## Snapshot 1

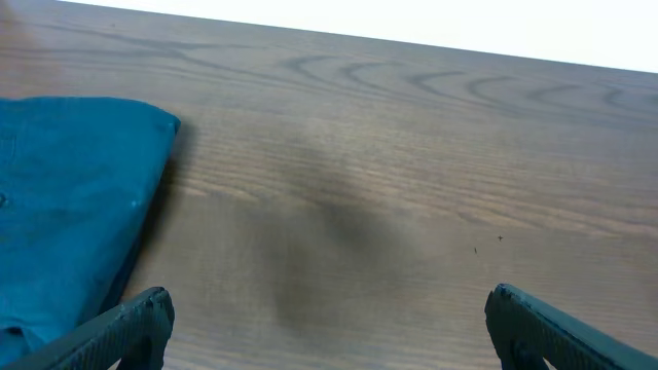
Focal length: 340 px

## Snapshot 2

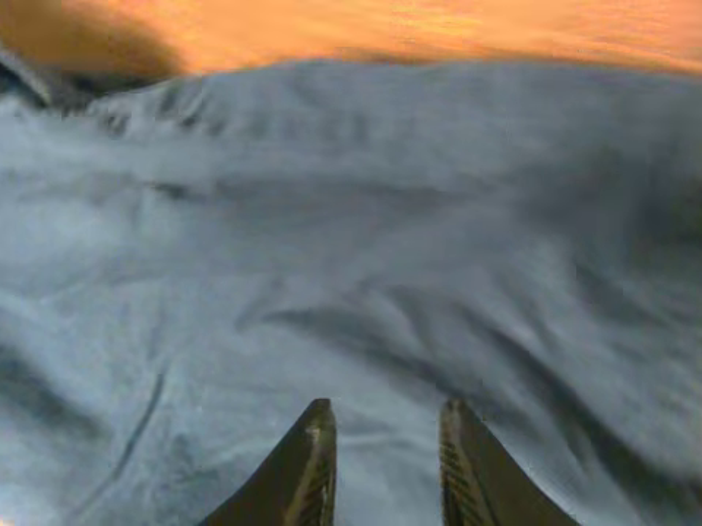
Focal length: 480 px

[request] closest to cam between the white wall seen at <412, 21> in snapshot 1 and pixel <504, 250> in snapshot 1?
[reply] Pixel <504, 250> in snapshot 1 is in front.
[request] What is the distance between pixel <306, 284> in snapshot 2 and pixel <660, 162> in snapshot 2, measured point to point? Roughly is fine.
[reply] They're about 17 centimetres apart.
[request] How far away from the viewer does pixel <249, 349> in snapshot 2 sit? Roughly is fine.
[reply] Roughly 26 centimetres from the viewpoint.
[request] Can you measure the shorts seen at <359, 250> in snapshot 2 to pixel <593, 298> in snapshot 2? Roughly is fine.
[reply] I'd say 11 centimetres.
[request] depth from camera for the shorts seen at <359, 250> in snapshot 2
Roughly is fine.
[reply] Estimated at 24 centimetres.
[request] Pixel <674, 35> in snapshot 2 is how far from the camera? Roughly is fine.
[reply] About 19 centimetres from the camera.
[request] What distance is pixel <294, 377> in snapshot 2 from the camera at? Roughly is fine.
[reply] It's 24 centimetres away.
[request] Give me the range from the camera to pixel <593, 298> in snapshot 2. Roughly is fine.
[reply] It's about 19 centimetres away.
